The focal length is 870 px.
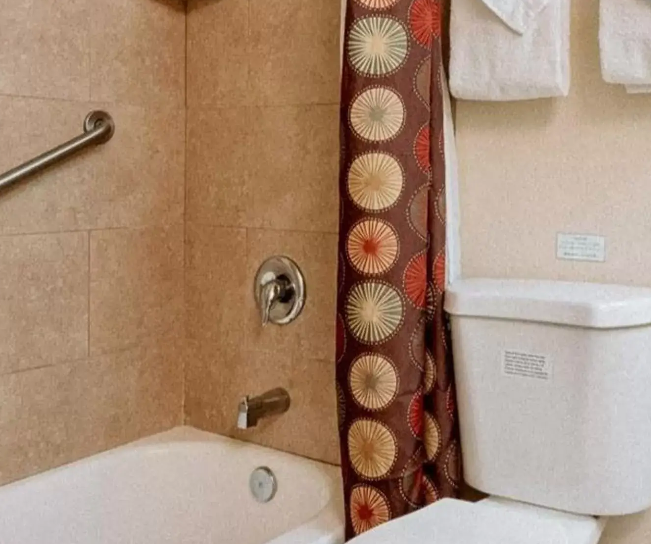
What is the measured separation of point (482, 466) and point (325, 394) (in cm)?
45

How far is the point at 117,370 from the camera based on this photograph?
6.88 ft

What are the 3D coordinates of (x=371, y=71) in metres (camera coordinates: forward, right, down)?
(1.65, 0.09, -0.39)

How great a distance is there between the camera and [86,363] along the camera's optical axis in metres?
2.01

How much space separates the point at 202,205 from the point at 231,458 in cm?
63

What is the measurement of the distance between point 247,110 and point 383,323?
2.36 feet

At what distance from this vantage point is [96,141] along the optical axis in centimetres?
193

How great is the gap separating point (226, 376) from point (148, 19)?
36.2 inches

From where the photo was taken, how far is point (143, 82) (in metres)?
2.09

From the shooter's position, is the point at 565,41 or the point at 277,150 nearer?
the point at 565,41

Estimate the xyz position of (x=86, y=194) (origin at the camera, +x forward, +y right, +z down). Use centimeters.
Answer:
(197, -56, -18)

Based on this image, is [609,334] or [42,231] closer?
[609,334]

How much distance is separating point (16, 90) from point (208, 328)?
2.59 feet

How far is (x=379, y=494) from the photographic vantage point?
172cm

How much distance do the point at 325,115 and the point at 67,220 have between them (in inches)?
25.1

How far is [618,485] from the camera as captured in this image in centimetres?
163

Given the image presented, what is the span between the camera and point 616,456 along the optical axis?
5.32 ft

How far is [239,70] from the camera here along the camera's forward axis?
6.91 ft

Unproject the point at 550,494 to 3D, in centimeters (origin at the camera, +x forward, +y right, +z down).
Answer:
(167, 40, 39)

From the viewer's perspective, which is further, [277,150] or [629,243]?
[277,150]

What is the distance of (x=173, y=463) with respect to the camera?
2133 mm
